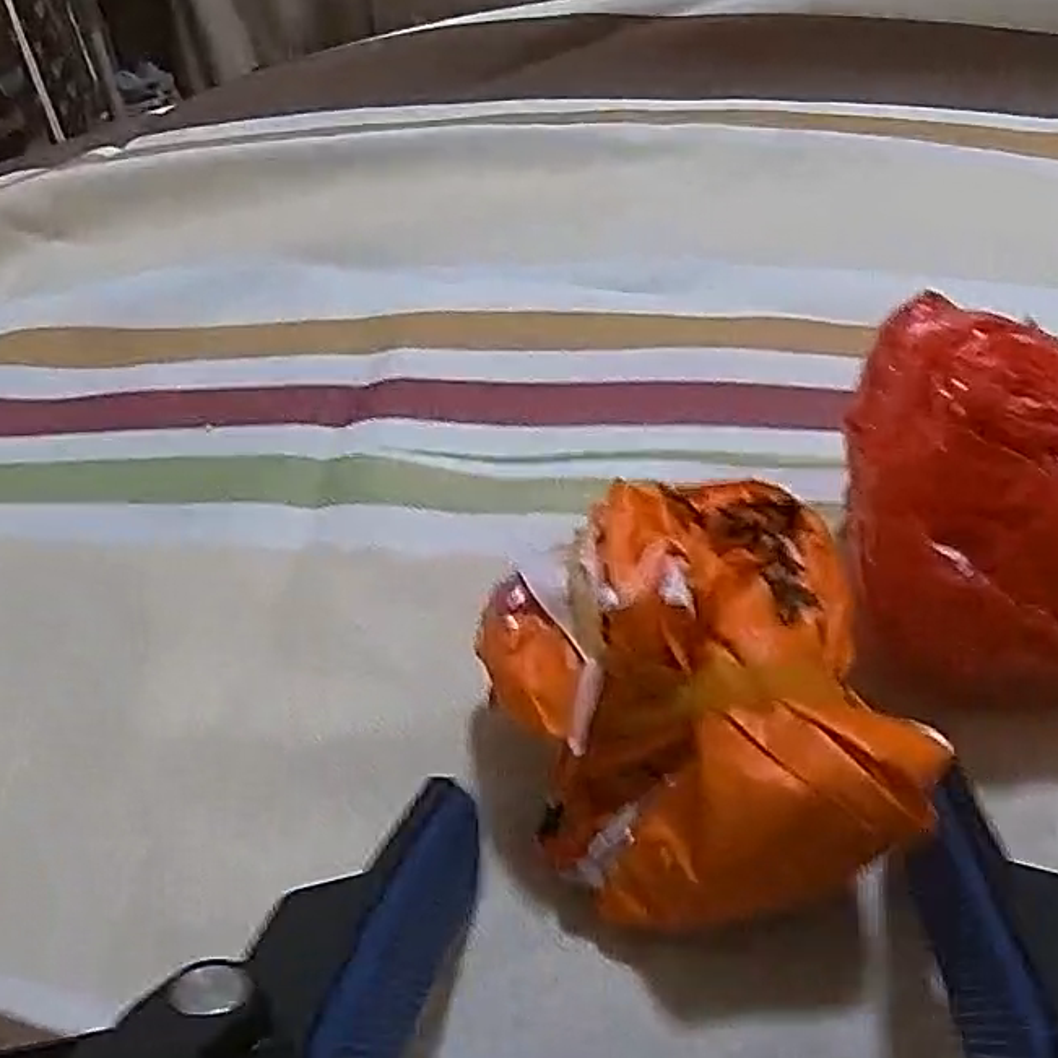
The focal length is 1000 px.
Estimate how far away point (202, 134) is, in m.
0.254
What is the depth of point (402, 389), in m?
0.183
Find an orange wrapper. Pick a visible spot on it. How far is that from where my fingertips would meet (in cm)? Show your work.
Where the fingertips would meet: at (678, 806), depth ≈ 13.1 cm
Orange wrapper: at (724, 777), depth ≈ 9.7 cm
Ahead = object depth - fingertip depth = 9.7 - 13.1 = -3.4 cm
Right of the fingertips ≈ 0.5 cm
Down from the fingertips ≈ -1.2 cm
Distance = sqrt(ahead^2 + right^2 + down^2) = sqrt((-3.4)^2 + 0.5^2 + (-1.2)^2) = 3.6 cm
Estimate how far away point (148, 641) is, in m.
0.147
